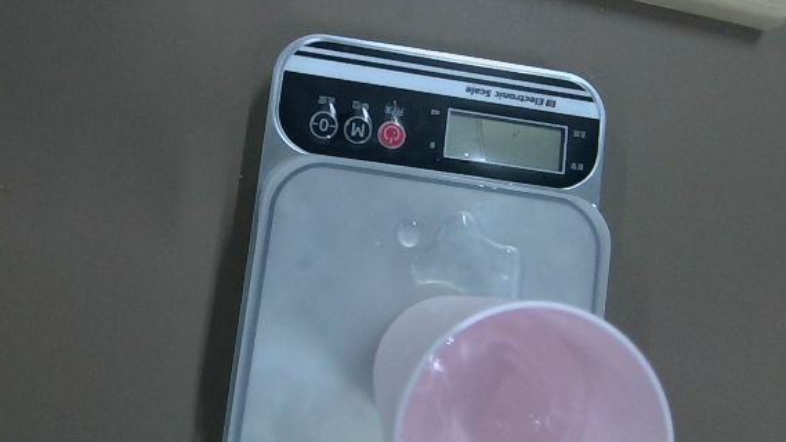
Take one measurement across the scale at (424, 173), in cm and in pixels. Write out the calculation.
Physical span ≈ 14.4 cm
Opposite edges: (250, 253), (604, 300)
Span in the image = sqrt((604 - 250)^2 + (300 - 253)^2) = 357 px
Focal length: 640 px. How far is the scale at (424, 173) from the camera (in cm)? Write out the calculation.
Depth = focal length * physical span / span in the image = 640 * 14.4 / 357 = 25.8 cm
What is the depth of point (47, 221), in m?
0.272
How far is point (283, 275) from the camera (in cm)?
24.6
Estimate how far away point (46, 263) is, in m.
0.271
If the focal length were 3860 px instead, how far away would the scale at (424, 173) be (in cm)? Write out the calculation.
Depth = focal length * physical span / span in the image = 3860 * 14.4 / 357 = 155.7 cm
